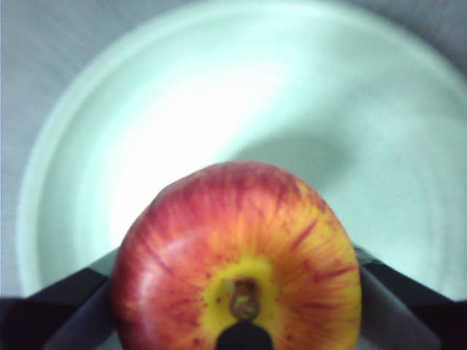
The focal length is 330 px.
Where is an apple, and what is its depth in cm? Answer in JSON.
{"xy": [237, 242], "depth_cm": 8.7}
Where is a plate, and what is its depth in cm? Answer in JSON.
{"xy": [317, 89], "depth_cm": 14.3}
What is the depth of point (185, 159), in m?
0.152
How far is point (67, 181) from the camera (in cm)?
14.2
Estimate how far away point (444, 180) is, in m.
0.138
